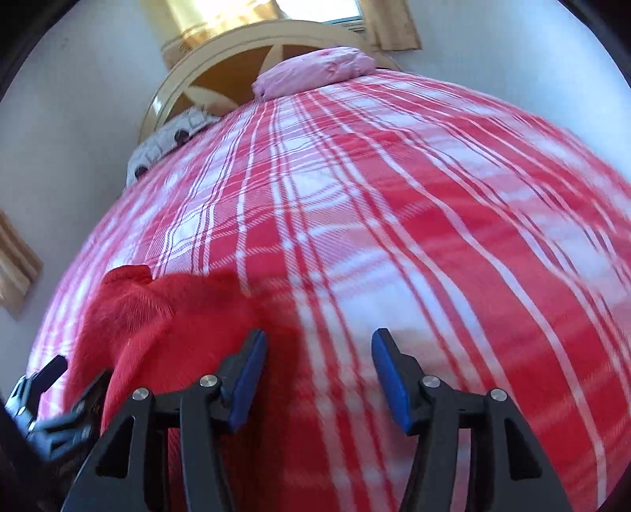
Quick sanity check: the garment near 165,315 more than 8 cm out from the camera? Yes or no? yes
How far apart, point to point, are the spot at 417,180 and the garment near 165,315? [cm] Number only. 21.8
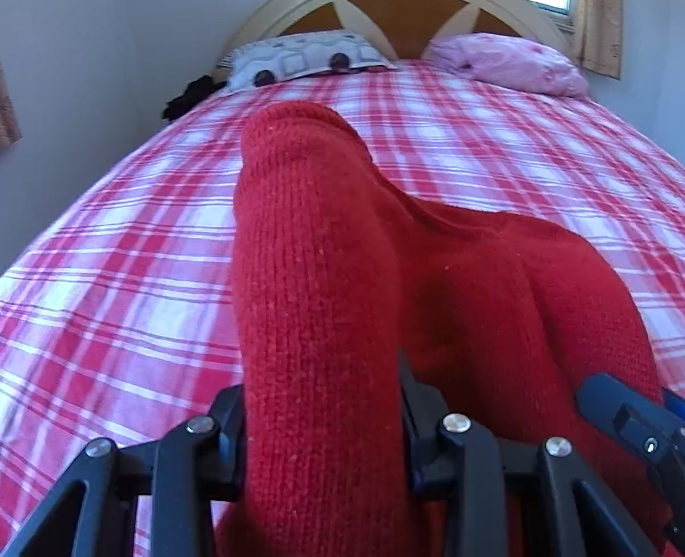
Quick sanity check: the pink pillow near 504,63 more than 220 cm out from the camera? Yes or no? no
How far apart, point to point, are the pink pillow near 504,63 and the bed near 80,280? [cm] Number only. 126.0
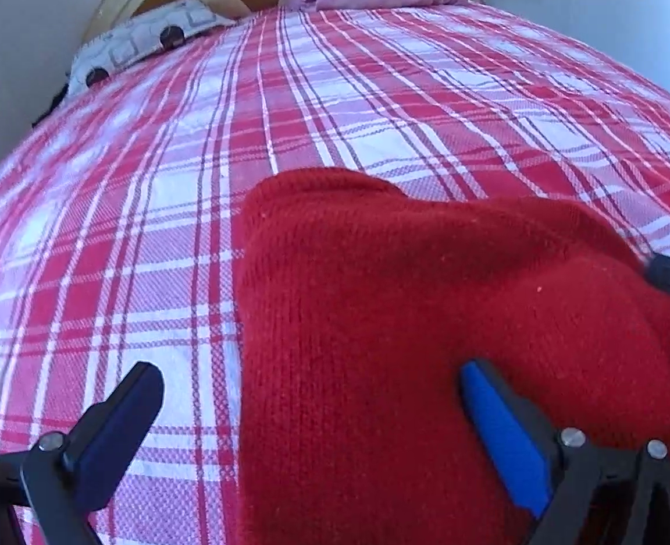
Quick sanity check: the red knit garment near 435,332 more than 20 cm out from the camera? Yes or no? no
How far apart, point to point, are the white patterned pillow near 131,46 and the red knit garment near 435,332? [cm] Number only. 115.8
